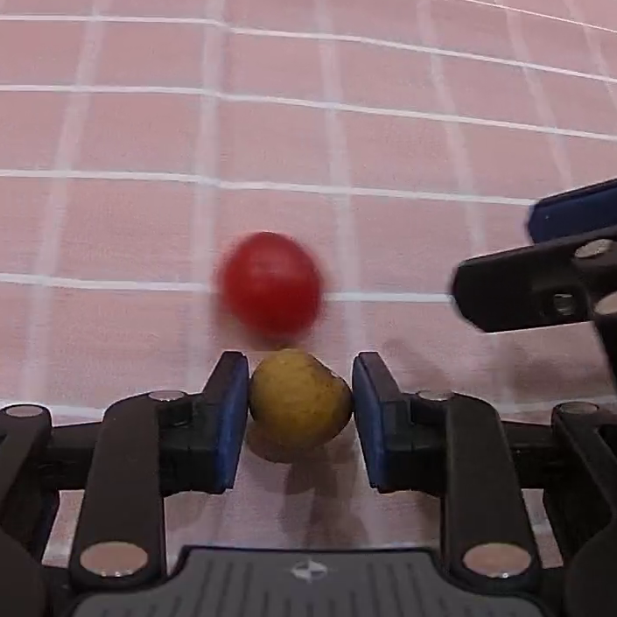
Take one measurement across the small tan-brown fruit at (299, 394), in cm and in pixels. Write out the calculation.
Real size ≈ 2.4 cm
Opposite edges: (296, 349), (304, 451)
Apparent size = √((304 - 296)² + (451 - 349)²) = 102 px
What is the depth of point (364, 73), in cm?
25.9
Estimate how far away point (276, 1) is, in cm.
27.4
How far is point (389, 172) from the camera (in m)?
0.233
